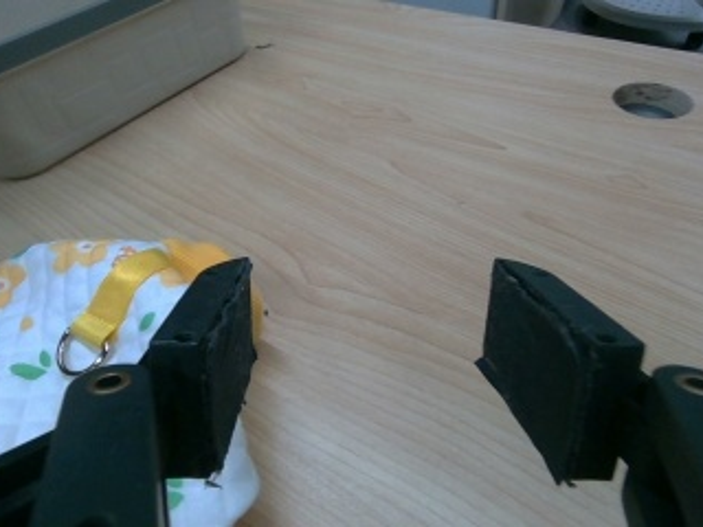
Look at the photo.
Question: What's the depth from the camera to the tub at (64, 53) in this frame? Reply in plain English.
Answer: Seen from the camera, the tub at (64, 53) lies at a depth of 30.8 cm.

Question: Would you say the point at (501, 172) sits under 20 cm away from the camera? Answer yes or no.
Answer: No

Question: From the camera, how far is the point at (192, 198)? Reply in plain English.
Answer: Looking through the camera, the point at (192, 198) is about 30.5 cm away.

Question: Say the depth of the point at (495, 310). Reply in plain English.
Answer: The camera is separated from the point at (495, 310) by 10.2 cm.

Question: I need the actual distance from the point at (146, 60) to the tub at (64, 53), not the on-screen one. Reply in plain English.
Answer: Straight-line distance, the point at (146, 60) to the tub at (64, 53): 6.3 cm.

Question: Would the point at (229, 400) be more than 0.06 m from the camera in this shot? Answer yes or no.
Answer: Yes

